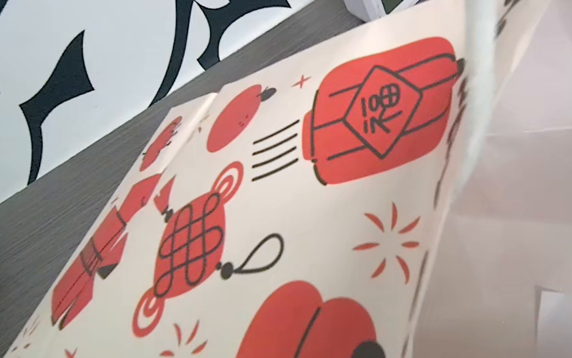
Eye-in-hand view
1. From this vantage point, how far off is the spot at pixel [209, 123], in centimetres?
Around 24.6 cm.
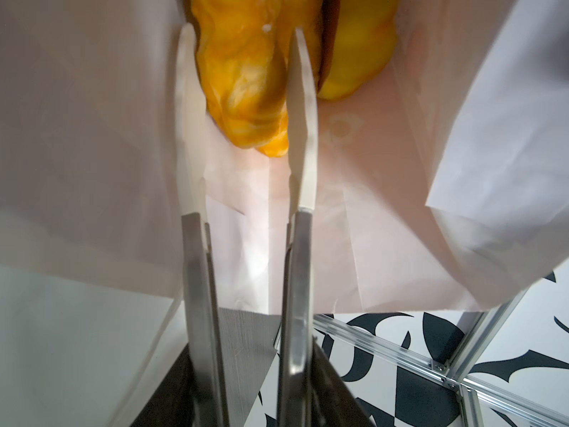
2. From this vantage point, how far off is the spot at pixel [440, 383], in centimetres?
Around 67.3 cm.
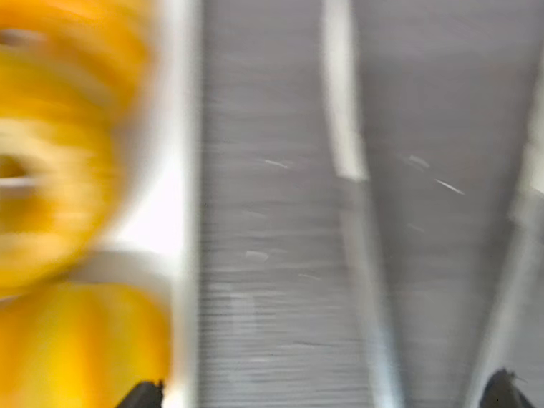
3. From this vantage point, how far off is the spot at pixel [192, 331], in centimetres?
Around 23.0 cm.
